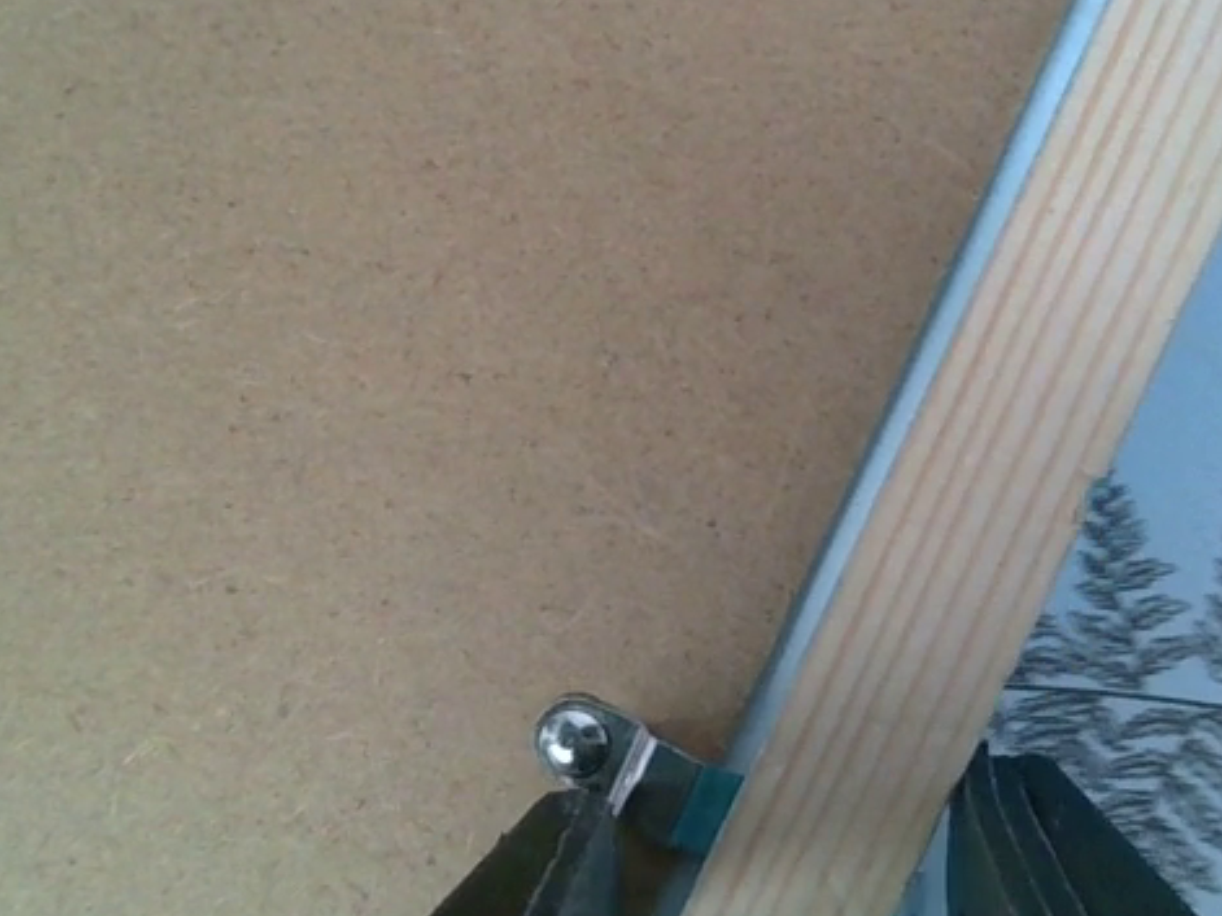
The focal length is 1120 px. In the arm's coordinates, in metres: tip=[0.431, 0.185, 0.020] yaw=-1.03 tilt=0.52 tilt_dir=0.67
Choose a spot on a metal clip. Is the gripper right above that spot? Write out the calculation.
Metal clip: at (673, 795)
Spot straight below the gripper: (772, 852)
Gap right in the picture ≈ -0.009 m
Gap up in the picture ≈ 0.004 m
Picture right, in the arm's axes = (cos(yaw), sin(yaw)) = (cos(-1.03), sin(-1.03)) = (0.515, -0.857)
Picture up, in the arm's axes = (-sin(yaw), cos(yaw)) = (0.857, 0.515)
Move = gap right × picture right + gap up × picture up = -0.009 × (0.515, -0.857) + 0.004 × (0.857, 0.515) = (-0.001, 0.010) m
New position = tip + move = (0.431, 0.185) + (-0.001, 0.010) = (0.430, 0.195) m
Length of the move = √((-0.001)² + 0.010²) = 0.010 m
Lined up (within 0.02 m)? 0.010 < 0.02, so yes
